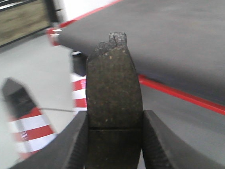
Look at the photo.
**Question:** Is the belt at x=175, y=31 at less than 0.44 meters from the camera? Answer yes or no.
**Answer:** No

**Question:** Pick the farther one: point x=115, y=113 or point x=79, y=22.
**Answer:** Point x=79, y=22

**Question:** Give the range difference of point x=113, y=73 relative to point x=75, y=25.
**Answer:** -0.922 meters

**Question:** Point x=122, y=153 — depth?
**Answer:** 0.121 meters

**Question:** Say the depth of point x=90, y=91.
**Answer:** 0.120 meters

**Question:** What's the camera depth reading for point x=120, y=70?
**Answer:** 0.119 meters

